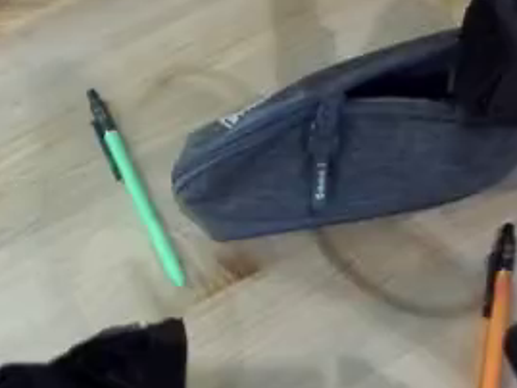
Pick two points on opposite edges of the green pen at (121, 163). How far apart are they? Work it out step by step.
Physical size ~ 14.5 cm
Edges: (87, 90), (179, 285)
Size in pixels = sqrt((179 - 87)**2 + (285 - 90)**2) = 216 px
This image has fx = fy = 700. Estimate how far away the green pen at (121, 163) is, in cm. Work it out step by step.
Depth = focal length * physical size / size in pixels = 700 * 14.5 / 216 = 47.0 cm
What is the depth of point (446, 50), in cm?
36.9
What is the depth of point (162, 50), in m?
0.485
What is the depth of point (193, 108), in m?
0.477
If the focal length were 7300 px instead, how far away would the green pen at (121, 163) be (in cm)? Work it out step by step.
Depth = focal length * physical size / size in pixels = 7300 * 14.5 / 216 = 490.0 cm
